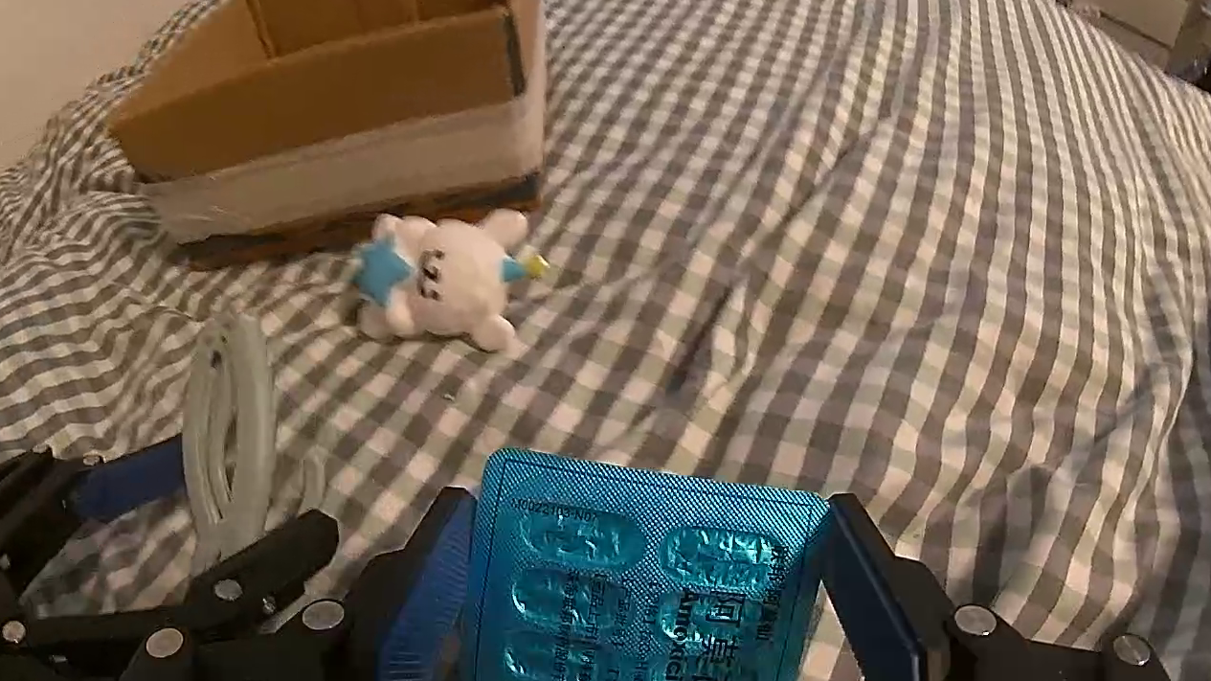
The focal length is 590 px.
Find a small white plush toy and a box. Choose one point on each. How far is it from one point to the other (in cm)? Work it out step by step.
Small white plush toy: pixel (439, 278), depth ≈ 19.8 cm
Box: pixel (339, 92), depth ≈ 19.7 cm
Difference across the image ≈ 9.2 cm
Depth difference = 19.8 − 19.7 = 0.1 cm
Straight-line distance = √(difference across the image² + depth difference²) = √(9.2² + 0.1²) = 9.2 cm
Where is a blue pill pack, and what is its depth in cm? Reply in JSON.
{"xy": [637, 611], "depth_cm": 9.8}
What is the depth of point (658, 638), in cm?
9.7
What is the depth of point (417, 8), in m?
0.322
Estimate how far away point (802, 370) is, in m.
0.199
